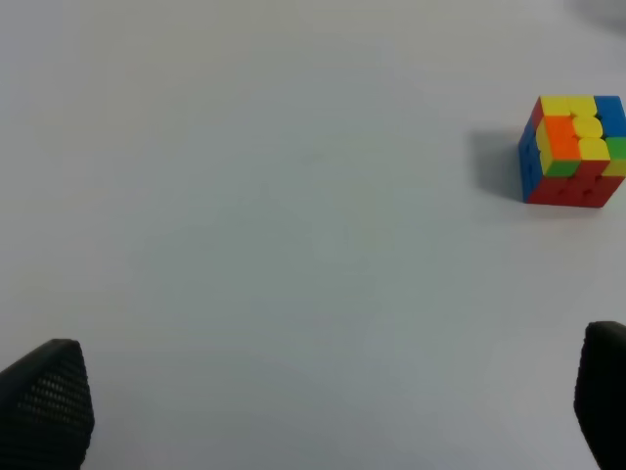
> Is the cube near (572, 142) left or right of the gripper, and by how much in metres? Just the number. Count right as positive.
0.165
> Tell me the along-axis distance from the gripper's tips to the cube near (572, 142). Use metres. Just the number.
0.279
